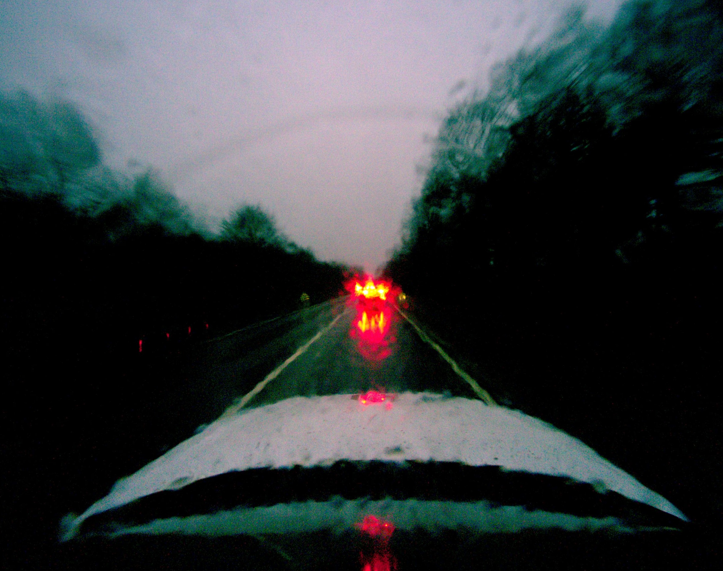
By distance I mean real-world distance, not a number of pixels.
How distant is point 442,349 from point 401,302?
17454mm

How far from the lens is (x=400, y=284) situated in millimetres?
24174

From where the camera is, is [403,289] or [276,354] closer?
[276,354]

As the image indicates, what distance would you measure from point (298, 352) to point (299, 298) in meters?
18.3

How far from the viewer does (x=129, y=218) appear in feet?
51.6

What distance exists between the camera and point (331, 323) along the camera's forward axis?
11.5m

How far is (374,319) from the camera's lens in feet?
69.6

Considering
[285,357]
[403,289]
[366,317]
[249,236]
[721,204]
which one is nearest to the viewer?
[285,357]

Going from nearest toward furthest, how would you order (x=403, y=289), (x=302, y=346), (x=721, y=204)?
1. (x=302, y=346)
2. (x=721, y=204)
3. (x=403, y=289)

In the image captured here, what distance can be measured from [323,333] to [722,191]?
1251cm

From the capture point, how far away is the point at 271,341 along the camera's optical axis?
682cm

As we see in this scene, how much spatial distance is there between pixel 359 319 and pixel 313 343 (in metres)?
13.1

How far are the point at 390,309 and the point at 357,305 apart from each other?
2435mm

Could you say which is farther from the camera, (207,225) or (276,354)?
(207,225)

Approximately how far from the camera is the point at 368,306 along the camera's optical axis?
2132cm

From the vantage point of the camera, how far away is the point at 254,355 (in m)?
6.31

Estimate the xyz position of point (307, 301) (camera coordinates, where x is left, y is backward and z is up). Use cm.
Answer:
(458, -2475, -135)

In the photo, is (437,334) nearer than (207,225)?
Yes

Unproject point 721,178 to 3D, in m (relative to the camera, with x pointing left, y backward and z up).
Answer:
(-11.22, -8.64, 3.29)

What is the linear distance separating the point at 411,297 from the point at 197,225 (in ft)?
56.4

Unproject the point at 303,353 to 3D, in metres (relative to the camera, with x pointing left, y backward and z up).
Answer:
(1.37, -7.02, -1.62)

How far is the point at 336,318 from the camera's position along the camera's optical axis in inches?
533

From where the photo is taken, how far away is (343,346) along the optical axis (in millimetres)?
7215
